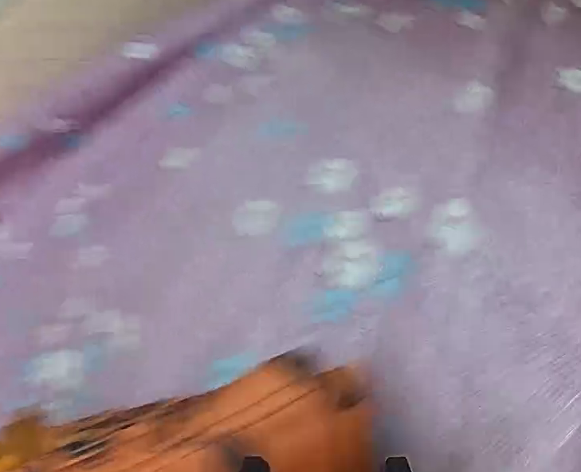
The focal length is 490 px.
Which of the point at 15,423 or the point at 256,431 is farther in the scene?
the point at 15,423

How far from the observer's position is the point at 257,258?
271mm

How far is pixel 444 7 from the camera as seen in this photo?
0.345m

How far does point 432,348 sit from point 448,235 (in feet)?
0.183

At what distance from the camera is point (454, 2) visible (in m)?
0.344

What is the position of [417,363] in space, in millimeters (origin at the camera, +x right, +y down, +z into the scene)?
(50, 49, 185)

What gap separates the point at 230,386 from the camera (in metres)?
0.189

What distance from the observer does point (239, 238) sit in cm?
28.8

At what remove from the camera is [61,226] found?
421 millimetres

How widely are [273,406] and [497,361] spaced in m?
0.086

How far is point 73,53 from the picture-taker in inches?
18.49

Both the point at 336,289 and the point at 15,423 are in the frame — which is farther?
the point at 15,423

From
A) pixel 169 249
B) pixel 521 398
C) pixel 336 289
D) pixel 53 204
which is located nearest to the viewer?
pixel 521 398

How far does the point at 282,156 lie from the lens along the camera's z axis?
0.315m

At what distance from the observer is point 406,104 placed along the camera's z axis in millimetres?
287

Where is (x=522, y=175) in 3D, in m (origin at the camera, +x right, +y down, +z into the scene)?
(0.108, -0.032, 0.214)

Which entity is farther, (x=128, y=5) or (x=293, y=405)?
(x=128, y=5)

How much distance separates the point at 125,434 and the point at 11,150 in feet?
1.320

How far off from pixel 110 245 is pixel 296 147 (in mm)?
158

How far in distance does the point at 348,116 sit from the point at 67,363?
0.810 feet

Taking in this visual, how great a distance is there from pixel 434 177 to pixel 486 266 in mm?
63

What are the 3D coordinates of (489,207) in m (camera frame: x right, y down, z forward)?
(0.090, -0.016, 0.212)

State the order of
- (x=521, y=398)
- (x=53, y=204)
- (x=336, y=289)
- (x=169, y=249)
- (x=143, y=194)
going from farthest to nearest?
(x=53, y=204) > (x=143, y=194) > (x=169, y=249) > (x=336, y=289) > (x=521, y=398)
